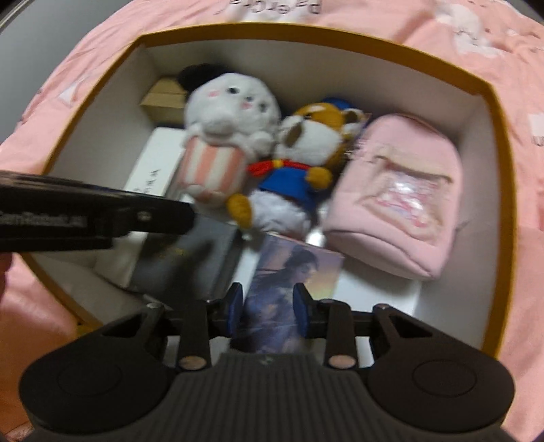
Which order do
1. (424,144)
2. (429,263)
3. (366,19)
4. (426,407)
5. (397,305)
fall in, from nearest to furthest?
(426,407) < (429,263) < (424,144) < (397,305) < (366,19)

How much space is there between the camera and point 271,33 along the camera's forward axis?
0.482ft

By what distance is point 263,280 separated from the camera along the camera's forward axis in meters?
0.167

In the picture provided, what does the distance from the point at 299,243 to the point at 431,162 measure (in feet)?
0.368

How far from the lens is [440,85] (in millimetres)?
130

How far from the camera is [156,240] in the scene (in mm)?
190

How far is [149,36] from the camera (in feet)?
0.546

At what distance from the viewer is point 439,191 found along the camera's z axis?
0.141 meters

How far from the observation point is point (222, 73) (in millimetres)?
180

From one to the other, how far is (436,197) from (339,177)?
7.0 centimetres

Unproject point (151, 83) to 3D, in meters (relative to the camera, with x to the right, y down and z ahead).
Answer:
(-0.121, -0.151, 0.212)

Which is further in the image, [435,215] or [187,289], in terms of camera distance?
[187,289]

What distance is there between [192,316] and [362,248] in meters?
0.111

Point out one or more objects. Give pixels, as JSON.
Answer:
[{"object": "picture card box", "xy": [292, 289]}]

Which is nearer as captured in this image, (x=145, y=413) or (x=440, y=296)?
(x=145, y=413)

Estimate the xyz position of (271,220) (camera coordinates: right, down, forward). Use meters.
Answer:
(0.002, -0.005, 0.170)

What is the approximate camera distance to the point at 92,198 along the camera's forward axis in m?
0.069

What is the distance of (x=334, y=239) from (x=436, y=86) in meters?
0.138
